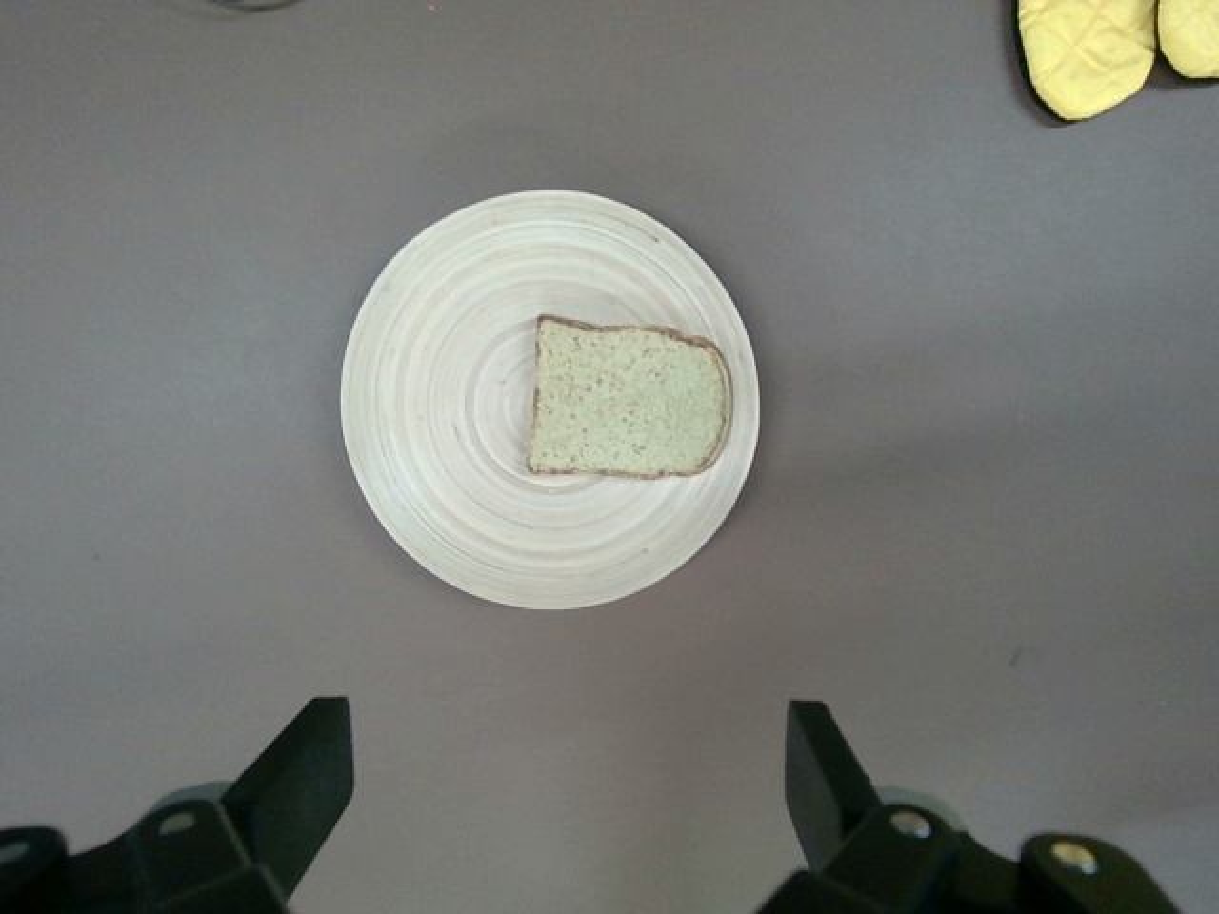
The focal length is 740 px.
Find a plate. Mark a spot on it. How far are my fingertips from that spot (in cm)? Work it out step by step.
Where the fingertips would meet: at (569, 744), depth: about 16.4 cm
Plate: at (439, 366), depth: about 54.7 cm
Forward = object depth - fingertip depth = 54.7 - 16.4 = 38.3 cm
Right of the fingertips: about -12.0 cm
Down from the fingertips: about -13.5 cm
Total distance = sqrt(forward^2 + right^2 + down^2) = sqrt(38.3^2 + (-12.0)^2 + (-13.5)^2) = 42.3 cm
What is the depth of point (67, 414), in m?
0.564
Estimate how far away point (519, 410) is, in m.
0.562
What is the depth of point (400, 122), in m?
0.544
